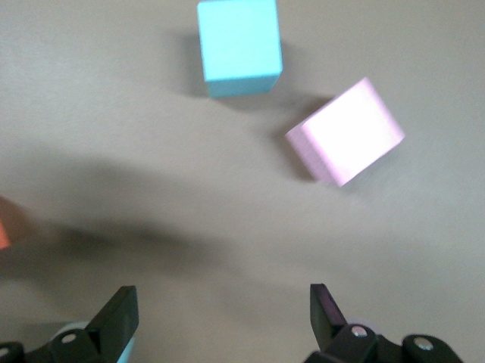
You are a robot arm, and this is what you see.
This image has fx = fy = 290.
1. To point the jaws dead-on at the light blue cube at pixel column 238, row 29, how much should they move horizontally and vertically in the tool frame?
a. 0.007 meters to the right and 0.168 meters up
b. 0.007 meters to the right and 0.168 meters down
a. 0.007 meters to the right and 0.168 meters up
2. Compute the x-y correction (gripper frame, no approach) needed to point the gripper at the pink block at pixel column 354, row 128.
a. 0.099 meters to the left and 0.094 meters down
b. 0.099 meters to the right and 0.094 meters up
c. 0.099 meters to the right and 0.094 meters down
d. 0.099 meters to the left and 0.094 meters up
b. 0.099 meters to the right and 0.094 meters up
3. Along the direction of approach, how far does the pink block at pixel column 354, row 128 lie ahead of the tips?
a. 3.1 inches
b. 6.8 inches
a. 3.1 inches
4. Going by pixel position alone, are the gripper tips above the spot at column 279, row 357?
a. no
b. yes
b. yes
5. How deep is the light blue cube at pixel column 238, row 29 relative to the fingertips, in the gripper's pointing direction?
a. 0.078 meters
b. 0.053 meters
a. 0.078 meters
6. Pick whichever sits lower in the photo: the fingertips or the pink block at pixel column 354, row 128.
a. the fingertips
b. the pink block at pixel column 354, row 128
a. the fingertips
